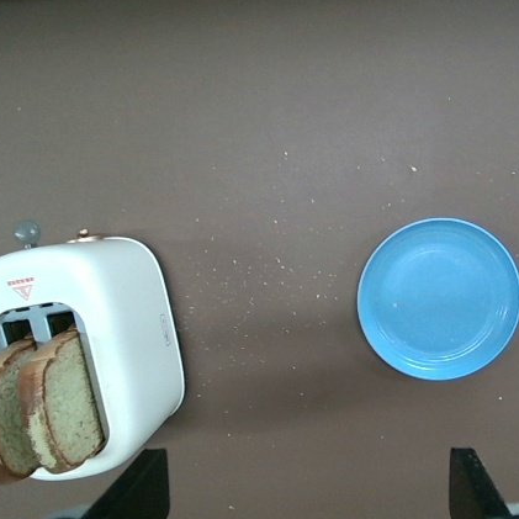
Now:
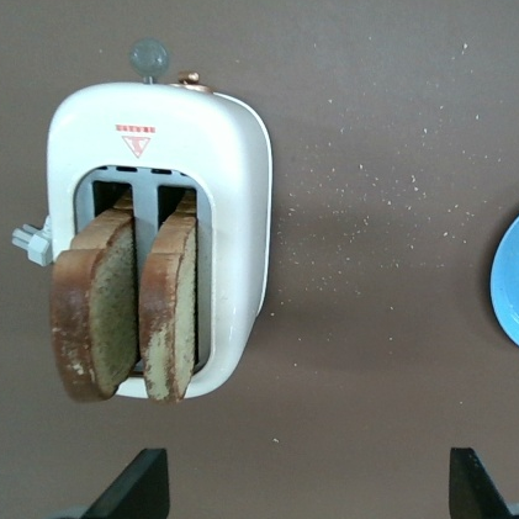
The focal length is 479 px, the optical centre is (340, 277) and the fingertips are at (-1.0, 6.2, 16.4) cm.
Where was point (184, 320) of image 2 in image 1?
[71, 406]
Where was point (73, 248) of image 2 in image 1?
out of view
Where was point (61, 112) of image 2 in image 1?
out of view
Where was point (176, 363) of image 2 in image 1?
[59, 436]
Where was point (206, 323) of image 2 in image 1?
[102, 408]
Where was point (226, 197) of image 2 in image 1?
[93, 311]
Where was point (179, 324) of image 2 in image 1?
[60, 409]
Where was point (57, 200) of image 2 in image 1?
out of view
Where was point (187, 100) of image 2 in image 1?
[53, 253]
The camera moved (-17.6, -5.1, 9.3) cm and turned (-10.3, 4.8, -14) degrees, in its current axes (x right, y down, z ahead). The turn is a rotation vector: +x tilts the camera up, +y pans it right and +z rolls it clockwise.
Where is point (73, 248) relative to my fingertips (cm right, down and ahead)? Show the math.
Match in image 1: out of view, so can't triangulate
Estimated depth ≈ 26.3 cm
Right of the camera = (x - centre x) · depth / focal length = (73 - 340) · 26.3 / 479 = -14.7 cm
Down from the camera = (y - centre y) · depth / focal length = (248 - 277) · 26.3 / 479 = -1.6 cm
From the fingertips = (right, down, depth) - fingertips = (-14.7, -1.6, 26.3) - (-1.0, 6.2, 16.4) = (-13.7, -7.8, 9.9) cm
Between the fingers? no
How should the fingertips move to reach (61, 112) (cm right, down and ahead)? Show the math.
Match in image 1: out of view, so can't triangulate
Estimated depth ≈ 29.0 cm
Right of the camera ≈ -17.1 cm
Down from the camera ≈ -10.1 cm
From the fingertips = (right, down, depth) - fingertips = (-17.1, -10.1, 29.0) - (-1.0, 6.2, 16.4) = (-16.1, -16.3, 12.6) cm
Between the fingers? no
